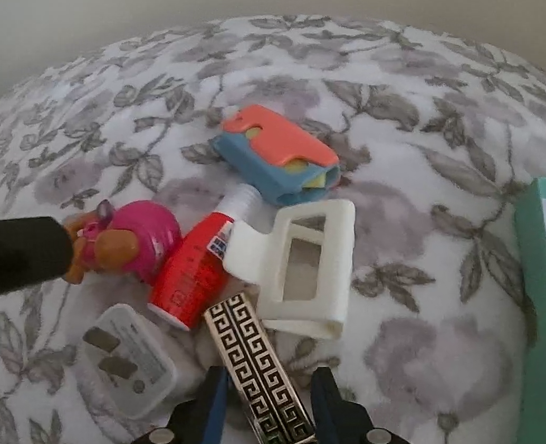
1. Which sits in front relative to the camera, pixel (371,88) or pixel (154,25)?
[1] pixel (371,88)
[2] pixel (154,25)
1
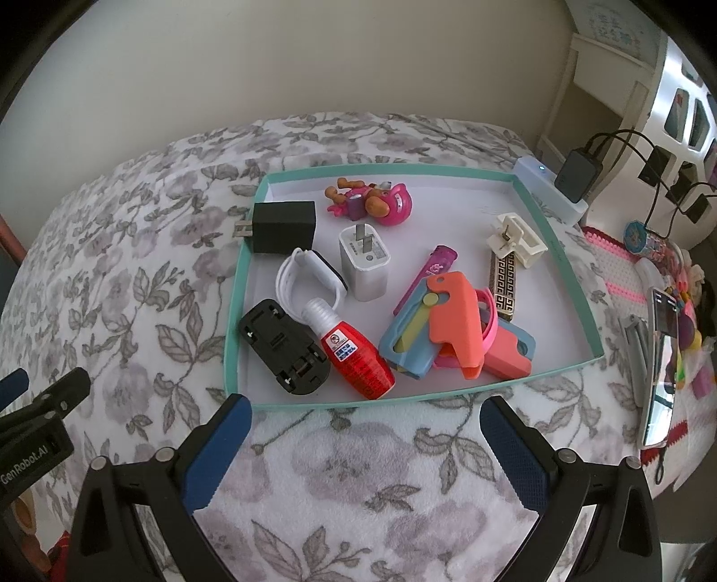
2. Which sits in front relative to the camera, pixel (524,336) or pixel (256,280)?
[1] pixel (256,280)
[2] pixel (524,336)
2
